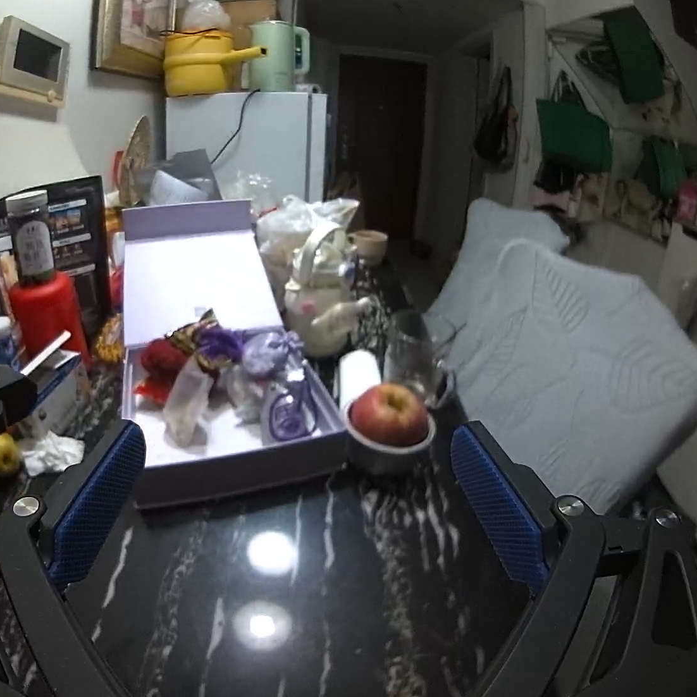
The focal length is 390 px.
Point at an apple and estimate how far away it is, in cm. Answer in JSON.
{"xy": [389, 413], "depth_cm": 35.6}
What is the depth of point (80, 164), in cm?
72.3
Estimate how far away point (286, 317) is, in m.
0.585
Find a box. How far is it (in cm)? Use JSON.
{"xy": [192, 259], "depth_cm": 61.1}
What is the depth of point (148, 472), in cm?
31.0
